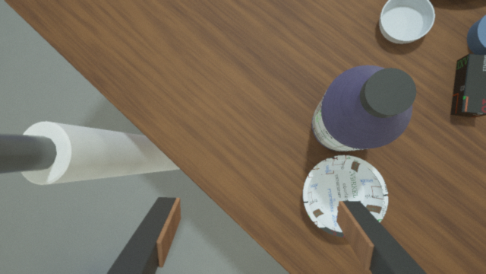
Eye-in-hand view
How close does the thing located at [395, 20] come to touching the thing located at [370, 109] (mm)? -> Around 79 millimetres.
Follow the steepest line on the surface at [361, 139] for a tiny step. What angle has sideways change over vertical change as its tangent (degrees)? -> Around 32 degrees.
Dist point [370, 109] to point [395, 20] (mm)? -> Around 228 millimetres.
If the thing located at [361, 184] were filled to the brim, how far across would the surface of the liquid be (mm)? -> Around 80 millimetres.
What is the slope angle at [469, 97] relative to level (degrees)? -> Around 0 degrees.
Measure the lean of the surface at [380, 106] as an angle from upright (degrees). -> Around 90 degrees.
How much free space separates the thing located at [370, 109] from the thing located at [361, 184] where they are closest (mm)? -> Around 5 millimetres.
